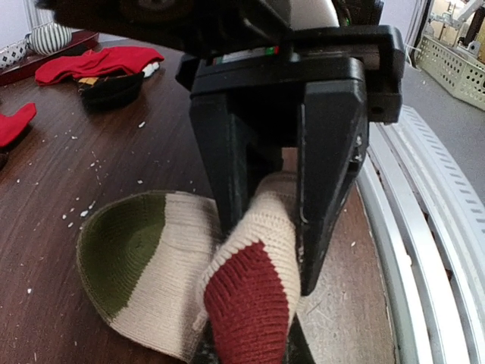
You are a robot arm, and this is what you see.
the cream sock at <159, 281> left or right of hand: left
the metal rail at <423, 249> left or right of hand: right
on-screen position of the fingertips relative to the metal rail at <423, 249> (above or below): below
